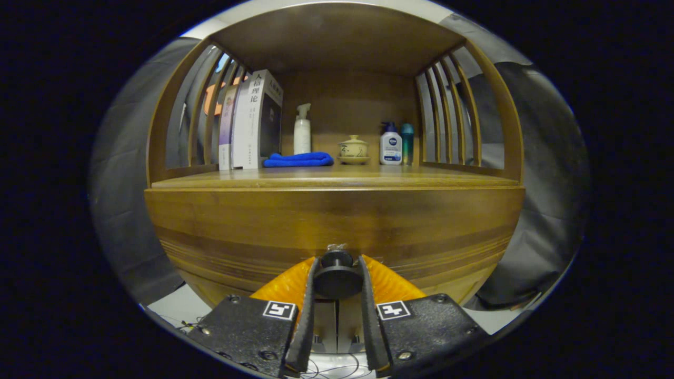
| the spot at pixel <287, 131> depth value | 19.0 inches |
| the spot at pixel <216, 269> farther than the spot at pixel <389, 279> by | 1.5 inches |
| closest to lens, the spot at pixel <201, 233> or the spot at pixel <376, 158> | the spot at pixel <201, 233> |
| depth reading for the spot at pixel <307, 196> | 5.1 inches |
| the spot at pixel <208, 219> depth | 5.1 inches |
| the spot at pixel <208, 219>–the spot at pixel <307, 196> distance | 4.4 inches |
